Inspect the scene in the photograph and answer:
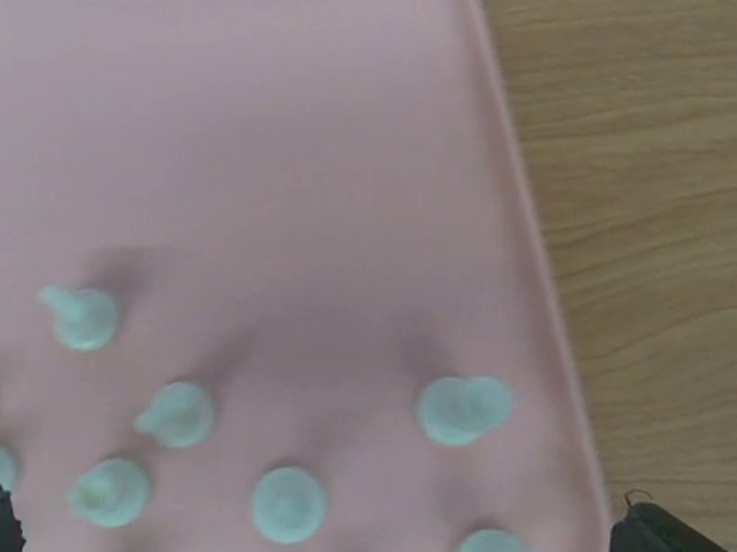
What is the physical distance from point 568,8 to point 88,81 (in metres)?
0.160

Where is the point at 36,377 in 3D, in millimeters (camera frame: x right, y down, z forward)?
(-94, 29, 200)

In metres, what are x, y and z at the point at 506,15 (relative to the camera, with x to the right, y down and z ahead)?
(0.046, -0.087, 0.248)

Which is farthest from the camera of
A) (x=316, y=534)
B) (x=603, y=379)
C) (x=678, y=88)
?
(x=678, y=88)

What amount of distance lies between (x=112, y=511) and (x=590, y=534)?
0.129m

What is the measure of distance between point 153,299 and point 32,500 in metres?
0.064

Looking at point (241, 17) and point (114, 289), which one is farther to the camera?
point (241, 17)

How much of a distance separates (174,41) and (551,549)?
189mm

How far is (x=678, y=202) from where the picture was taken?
0.237 m

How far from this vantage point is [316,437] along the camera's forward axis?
0.204 m

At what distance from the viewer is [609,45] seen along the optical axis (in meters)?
0.248

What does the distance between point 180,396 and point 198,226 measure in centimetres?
5.1

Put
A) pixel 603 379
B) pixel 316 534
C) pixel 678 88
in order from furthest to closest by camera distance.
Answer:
pixel 678 88 → pixel 603 379 → pixel 316 534

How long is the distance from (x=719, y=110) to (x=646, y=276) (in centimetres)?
6.4

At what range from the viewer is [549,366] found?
214 mm

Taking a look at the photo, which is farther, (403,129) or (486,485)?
(403,129)

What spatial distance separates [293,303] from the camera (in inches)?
8.39

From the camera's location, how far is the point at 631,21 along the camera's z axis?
0.825ft

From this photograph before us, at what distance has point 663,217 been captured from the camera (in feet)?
0.771

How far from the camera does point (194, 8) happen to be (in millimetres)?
234

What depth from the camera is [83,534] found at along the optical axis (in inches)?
7.53

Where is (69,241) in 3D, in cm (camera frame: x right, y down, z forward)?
(-8.9, -1.0, 21.1)

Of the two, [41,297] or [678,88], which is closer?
[41,297]
